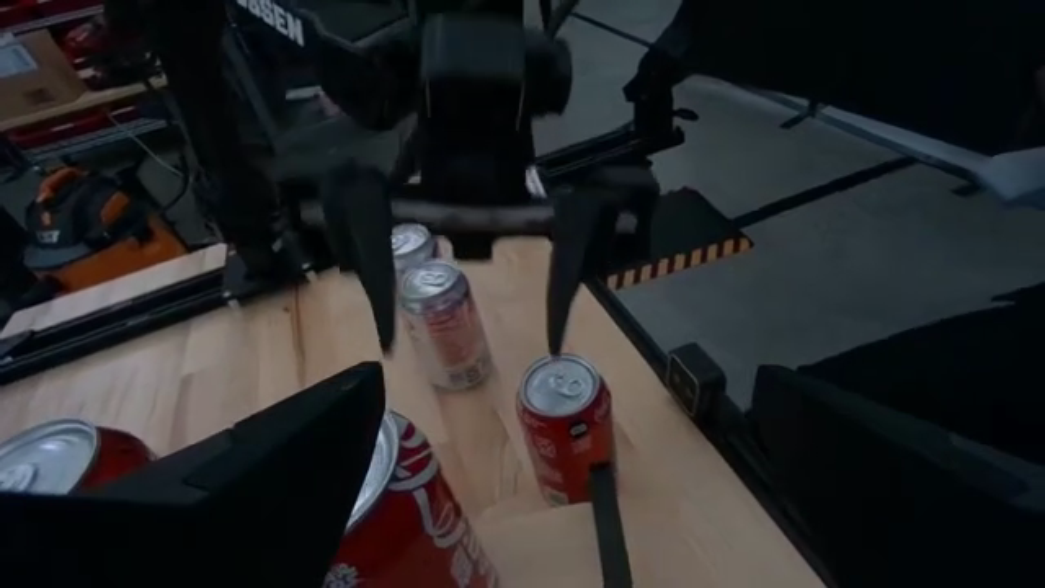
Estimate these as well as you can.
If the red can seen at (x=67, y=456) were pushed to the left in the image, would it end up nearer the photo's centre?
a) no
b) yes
a) no

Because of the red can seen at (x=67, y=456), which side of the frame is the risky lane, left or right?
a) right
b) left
b) left

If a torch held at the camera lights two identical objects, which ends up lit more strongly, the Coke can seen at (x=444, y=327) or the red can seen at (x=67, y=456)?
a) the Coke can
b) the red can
b) the red can

